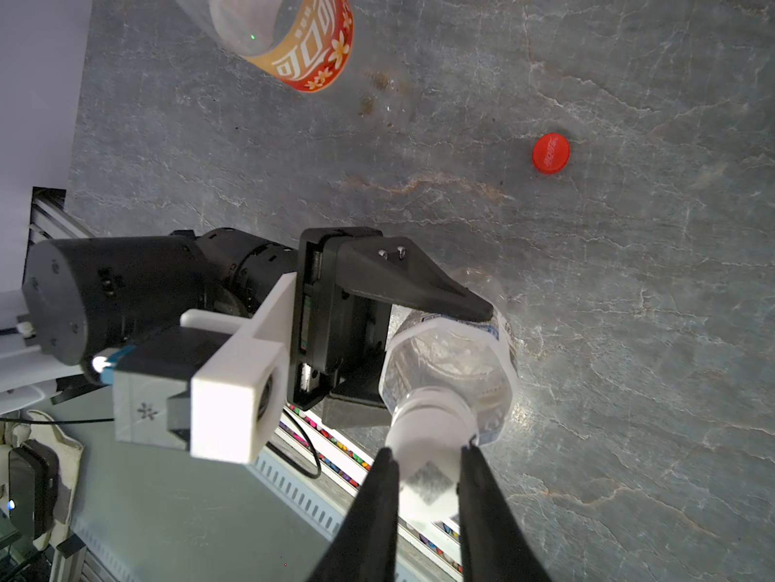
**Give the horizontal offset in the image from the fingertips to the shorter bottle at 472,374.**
20 millimeters to the right

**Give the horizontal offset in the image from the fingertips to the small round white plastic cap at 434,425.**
2 millimeters to the right

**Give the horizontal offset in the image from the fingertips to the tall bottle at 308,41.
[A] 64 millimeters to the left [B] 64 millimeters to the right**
A

